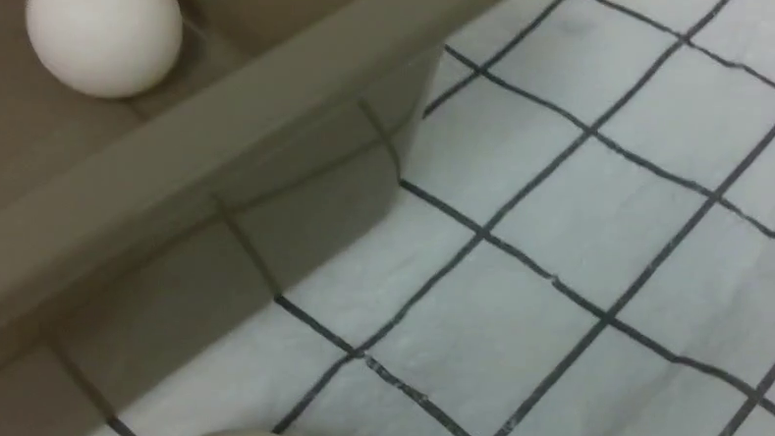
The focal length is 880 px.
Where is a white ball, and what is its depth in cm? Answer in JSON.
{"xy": [101, 5], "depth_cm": 21.9}
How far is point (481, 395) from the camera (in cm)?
20.4
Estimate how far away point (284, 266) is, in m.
0.201
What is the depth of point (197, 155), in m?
0.125
